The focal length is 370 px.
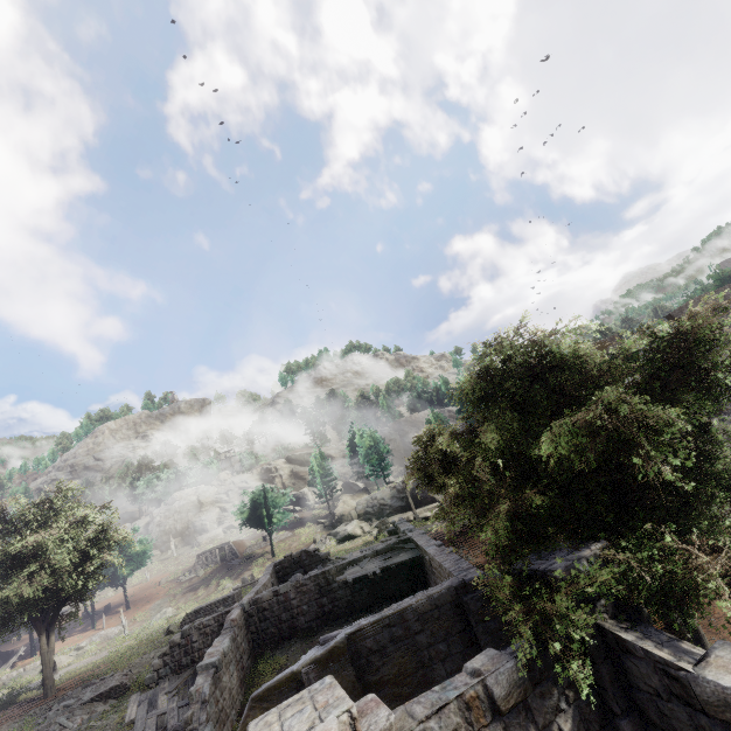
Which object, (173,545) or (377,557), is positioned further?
(173,545)

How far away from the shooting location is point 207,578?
1892 inches

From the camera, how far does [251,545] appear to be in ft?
169

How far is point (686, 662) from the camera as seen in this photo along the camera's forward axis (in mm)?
4907

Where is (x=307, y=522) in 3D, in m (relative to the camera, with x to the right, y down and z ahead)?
(-8.72, 24.17, 56.10)

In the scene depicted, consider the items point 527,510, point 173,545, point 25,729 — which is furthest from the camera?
point 173,545

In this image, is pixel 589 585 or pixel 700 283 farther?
pixel 700 283

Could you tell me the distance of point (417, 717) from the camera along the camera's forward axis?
5.18 metres

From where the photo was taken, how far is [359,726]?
460cm

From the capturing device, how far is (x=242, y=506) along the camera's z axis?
47.1m

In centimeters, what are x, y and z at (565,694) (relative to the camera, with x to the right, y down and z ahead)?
(305, 506, 565)

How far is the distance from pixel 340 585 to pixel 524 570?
1553 centimetres

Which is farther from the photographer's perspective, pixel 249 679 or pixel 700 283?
pixel 700 283

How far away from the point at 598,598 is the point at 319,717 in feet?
15.4

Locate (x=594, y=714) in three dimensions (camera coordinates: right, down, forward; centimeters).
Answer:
(350, 536, 565)

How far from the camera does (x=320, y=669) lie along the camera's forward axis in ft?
33.0

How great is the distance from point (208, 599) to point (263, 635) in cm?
2464

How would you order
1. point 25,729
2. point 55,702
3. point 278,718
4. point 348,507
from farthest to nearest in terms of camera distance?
point 348,507 → point 55,702 → point 25,729 → point 278,718

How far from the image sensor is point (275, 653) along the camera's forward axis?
16929mm

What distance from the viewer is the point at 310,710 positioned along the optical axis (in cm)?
491

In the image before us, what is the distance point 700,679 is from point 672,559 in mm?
1719

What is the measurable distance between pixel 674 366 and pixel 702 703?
18.2 ft

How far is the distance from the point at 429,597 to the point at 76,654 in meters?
40.7
